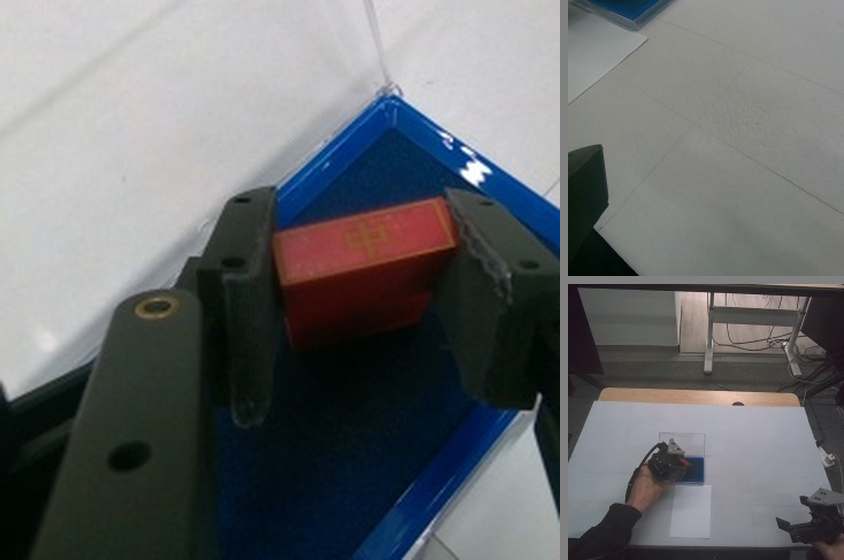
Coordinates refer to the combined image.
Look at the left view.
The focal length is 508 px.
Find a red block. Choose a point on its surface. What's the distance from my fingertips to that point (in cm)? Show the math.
Where the fingertips would meet: pixel (347, 258), depth ≈ 10.8 cm
Red block: pixel (365, 269), depth ≈ 8.2 cm
Ahead = object depth - fingertip depth = 8.2 - 10.8 = -2.6 cm
Right of the fingertips ≈ 0.2 cm
Down from the fingertips ≈ 0.3 cm
Straight-line distance = sqrt(ahead^2 + right^2 + down^2) = sqrt((-2.6)^2 + 0.2^2 + 0.3^2) = 2.6 cm
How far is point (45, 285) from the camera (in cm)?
14.9
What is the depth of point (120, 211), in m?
0.16
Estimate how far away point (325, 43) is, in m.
0.18
